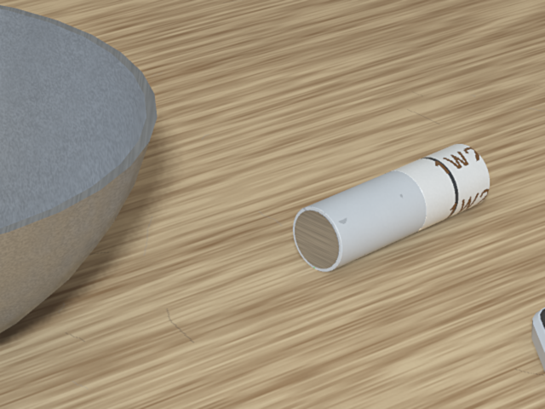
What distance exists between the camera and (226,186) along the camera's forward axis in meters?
0.73

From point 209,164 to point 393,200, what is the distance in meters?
0.09

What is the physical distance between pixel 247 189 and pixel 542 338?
139 millimetres

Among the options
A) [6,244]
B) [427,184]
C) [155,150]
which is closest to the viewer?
[6,244]

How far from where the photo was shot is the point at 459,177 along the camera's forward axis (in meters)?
0.70

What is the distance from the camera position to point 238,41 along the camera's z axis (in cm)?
84.7

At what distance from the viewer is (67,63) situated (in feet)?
2.23

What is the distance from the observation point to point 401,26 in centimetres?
86.5

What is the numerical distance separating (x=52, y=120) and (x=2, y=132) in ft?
0.06

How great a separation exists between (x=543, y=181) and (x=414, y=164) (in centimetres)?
6.2

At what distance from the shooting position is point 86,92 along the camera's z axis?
67.1cm

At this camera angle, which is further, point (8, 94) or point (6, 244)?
point (8, 94)

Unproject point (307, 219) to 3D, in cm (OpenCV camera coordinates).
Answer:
(1.1, 0.5, 67.3)

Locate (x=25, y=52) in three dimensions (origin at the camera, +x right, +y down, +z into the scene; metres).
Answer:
(-0.077, -0.048, 0.689)

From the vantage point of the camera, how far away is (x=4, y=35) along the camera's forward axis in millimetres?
693

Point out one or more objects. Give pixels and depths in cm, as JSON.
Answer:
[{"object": "battery", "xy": [390, 207], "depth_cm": 68.1}]

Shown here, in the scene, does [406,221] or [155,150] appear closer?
[406,221]

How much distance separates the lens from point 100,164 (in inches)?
25.73
